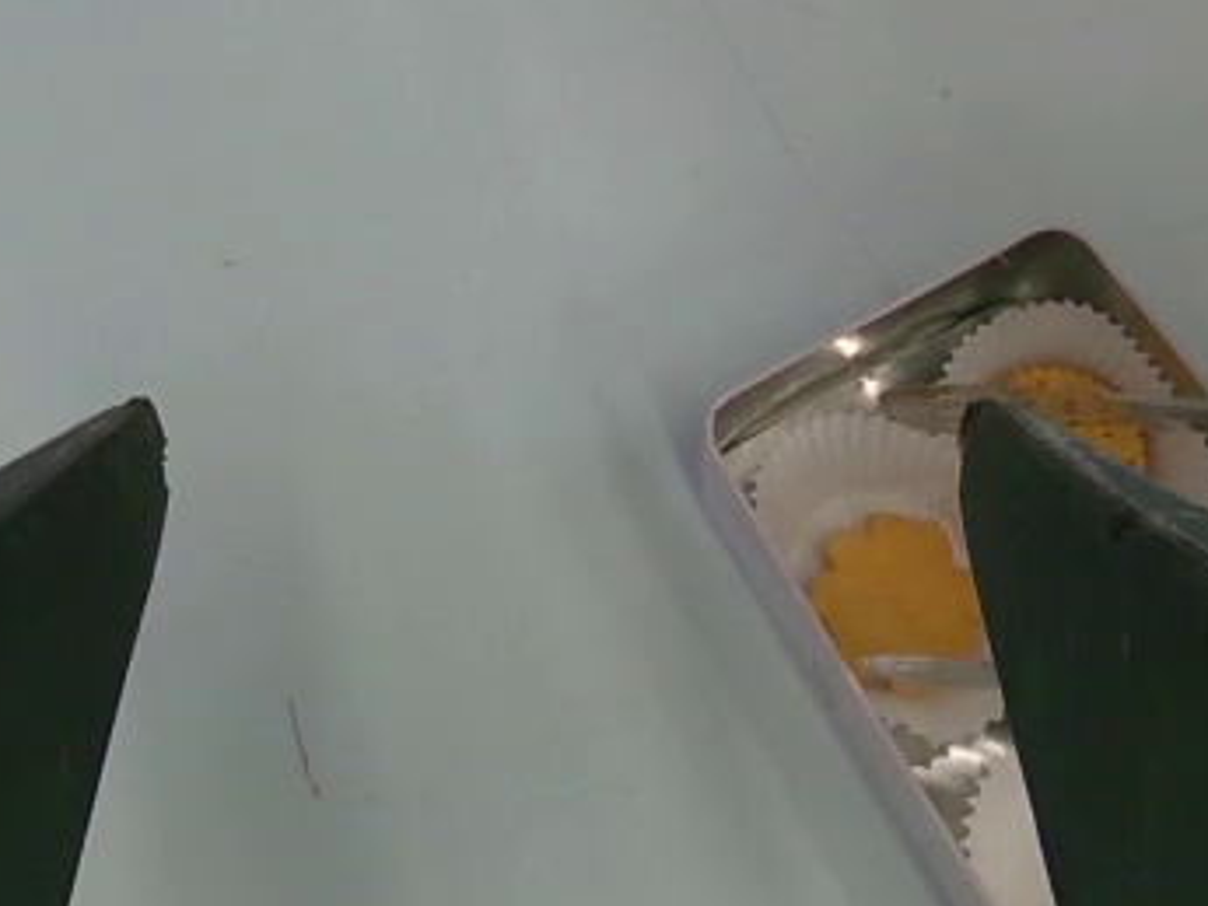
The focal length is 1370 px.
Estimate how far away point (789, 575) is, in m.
0.333
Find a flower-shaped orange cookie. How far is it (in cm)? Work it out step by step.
Position in the image: (891, 592)
Edge pixels: (873, 516), (908, 651)
Apparent span = √((908 - 873)² + (651 - 516)²) = 139 px
Physical span ≈ 3.4 cm
Distance = focal length × physical span / apparent span = 1370 × 3.4 / 139 = 33.5 cm
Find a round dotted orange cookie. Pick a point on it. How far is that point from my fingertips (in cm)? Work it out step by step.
Where the fingertips would meet: pixel (555, 443), depth ≈ 14.9 cm
Round dotted orange cookie: pixel (1069, 393), depth ≈ 36.3 cm
Ahead = object depth - fingertip depth = 36.3 - 14.9 = 21.4 cm
Right of the fingertips ≈ 13.4 cm
Down from the fingertips ≈ 1.2 cm
Total distance = √(ahead² + right² + down²) = √(21.4² + 13.4² + 1.2²) = 25.3 cm
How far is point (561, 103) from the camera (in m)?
0.433
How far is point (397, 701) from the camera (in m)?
0.357
